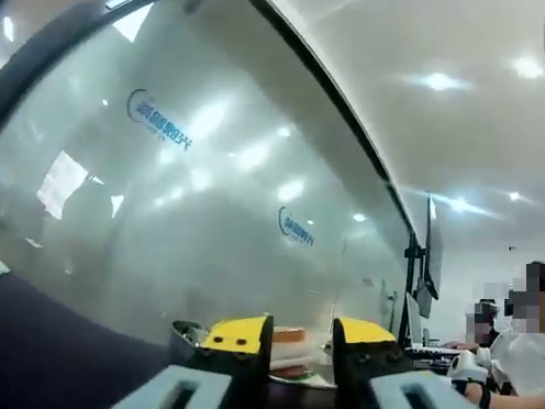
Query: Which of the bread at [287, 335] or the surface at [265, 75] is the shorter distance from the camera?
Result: the bread at [287, 335]
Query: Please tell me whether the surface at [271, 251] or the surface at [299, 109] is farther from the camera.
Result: the surface at [299, 109]
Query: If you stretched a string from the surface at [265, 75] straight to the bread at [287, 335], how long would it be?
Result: 103.0 cm
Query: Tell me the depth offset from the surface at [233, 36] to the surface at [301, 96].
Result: 31.2 cm
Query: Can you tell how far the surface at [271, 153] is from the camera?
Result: 89.3 cm
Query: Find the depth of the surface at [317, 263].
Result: 99.5 cm
